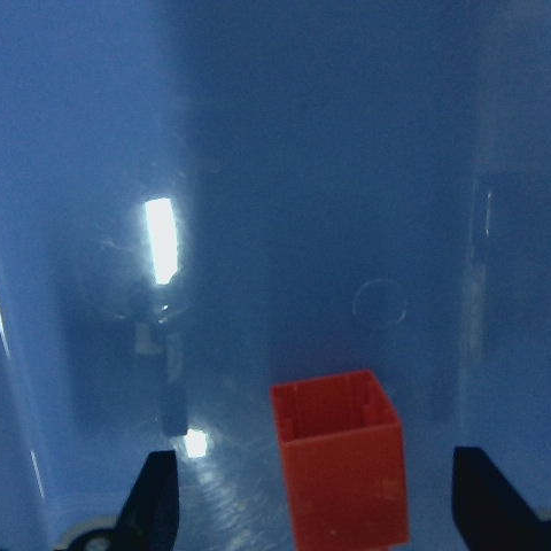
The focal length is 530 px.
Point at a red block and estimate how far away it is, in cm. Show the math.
Position in the image: (341, 454)
Edge pixels: (285, 475), (402, 455)
Apparent size = √((402 − 285)² + (475 − 455)²) = 119 px
True size ≈ 2.9 cm
Distance = focal length × true size ÷ apparent size = 530 × 2.9 ÷ 119 = 12.9 cm
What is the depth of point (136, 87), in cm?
13.5
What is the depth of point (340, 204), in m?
0.148
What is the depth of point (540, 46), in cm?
14.1
